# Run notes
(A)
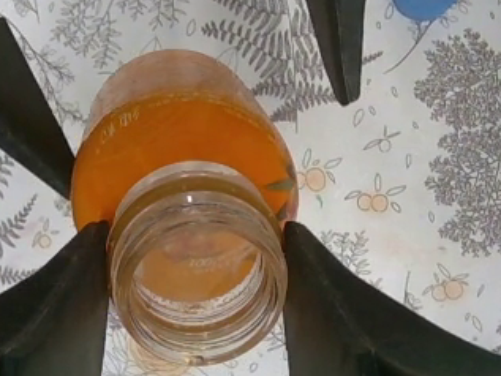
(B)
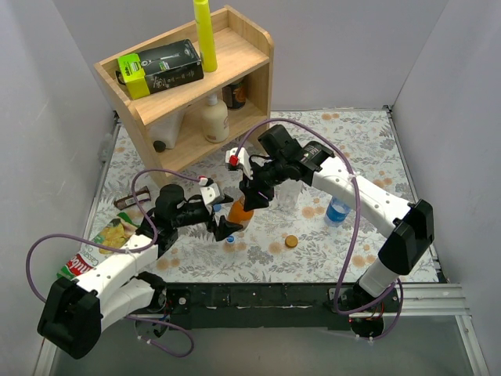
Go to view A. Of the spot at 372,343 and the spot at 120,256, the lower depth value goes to the spot at 372,343.
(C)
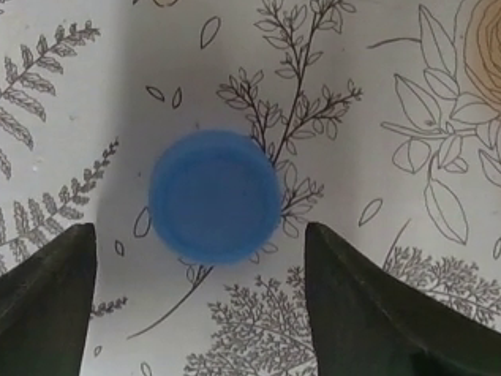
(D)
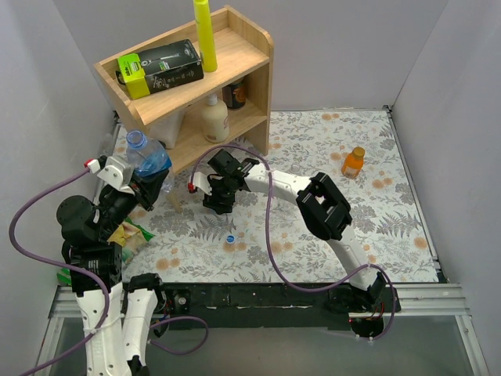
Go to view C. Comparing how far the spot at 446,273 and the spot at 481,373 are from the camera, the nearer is the spot at 481,373.
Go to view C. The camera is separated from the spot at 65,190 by 15.5 cm.
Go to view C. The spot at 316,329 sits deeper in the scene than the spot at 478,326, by 4.5 cm.
